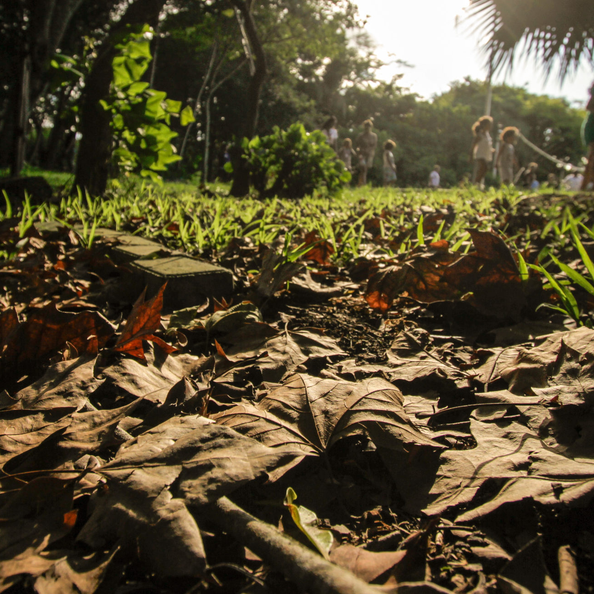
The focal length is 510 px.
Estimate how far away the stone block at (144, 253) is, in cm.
196.4
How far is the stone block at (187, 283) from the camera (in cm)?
159.5
